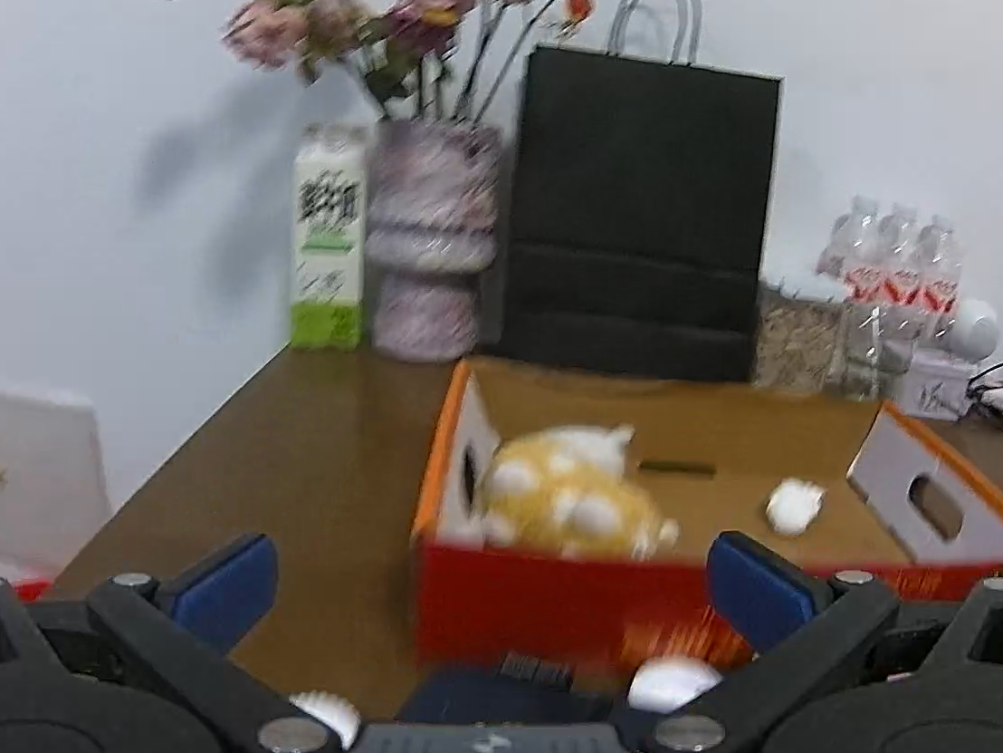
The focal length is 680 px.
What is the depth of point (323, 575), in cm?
35.0
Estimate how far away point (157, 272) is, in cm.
81.0
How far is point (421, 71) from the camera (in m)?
0.594
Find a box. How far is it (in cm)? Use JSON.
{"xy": [908, 515], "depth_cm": 40.4}
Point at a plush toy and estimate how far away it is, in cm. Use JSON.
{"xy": [556, 490], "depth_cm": 35.9}
